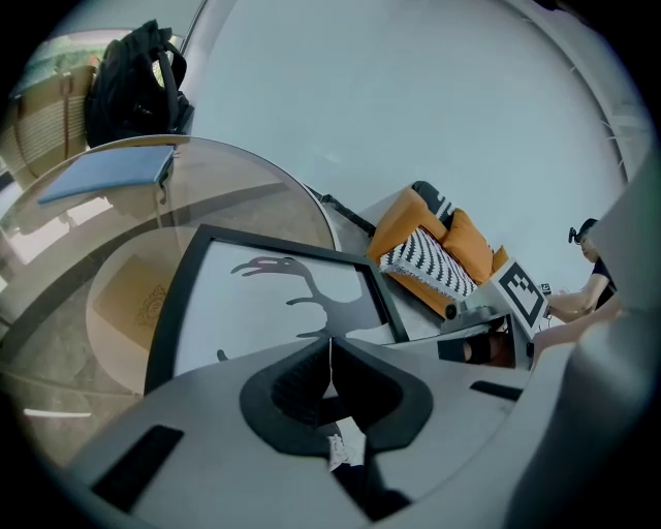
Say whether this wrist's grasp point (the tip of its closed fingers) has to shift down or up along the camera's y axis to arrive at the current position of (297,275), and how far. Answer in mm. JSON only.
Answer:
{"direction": "up", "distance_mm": 41}

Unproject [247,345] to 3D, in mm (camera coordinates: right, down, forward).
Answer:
(-62, 63, 102)

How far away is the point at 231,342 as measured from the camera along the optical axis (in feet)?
0.326

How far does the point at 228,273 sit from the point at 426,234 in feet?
3.880

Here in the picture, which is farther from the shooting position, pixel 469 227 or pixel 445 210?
pixel 445 210

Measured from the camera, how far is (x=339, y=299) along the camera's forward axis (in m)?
0.143

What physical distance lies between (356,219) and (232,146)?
1.297 metres

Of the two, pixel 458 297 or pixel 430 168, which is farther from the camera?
pixel 430 168

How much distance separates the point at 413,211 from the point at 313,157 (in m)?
1.106

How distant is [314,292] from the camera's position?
0.138 m

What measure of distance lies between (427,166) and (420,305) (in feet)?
3.649

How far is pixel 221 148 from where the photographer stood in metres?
0.331

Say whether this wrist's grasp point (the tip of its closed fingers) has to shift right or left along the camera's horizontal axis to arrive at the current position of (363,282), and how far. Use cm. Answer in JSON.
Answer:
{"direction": "right", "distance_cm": 2.7}

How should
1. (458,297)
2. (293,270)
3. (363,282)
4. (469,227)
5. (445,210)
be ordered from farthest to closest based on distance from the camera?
(445,210) → (469,227) → (458,297) → (363,282) → (293,270)

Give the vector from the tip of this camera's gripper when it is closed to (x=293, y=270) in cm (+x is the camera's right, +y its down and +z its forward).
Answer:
(-4.1, -4.6, 3.3)

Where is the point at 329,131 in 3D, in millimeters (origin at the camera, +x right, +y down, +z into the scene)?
(1, -1133, 1130)

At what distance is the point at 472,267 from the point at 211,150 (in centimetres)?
152.8

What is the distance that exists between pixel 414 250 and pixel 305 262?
2.487 ft

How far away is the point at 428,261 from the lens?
29.49 inches

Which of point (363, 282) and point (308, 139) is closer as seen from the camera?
point (363, 282)

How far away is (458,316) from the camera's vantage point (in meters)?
0.152

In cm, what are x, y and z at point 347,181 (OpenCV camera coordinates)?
(16.2, -74.5, 134.4)

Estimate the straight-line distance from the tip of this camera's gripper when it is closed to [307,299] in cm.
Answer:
4.2

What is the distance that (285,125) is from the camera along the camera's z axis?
0.904 metres

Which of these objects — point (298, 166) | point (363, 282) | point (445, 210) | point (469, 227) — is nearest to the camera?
point (363, 282)

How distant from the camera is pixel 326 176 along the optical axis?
137.0 cm

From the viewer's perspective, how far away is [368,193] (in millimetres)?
1345
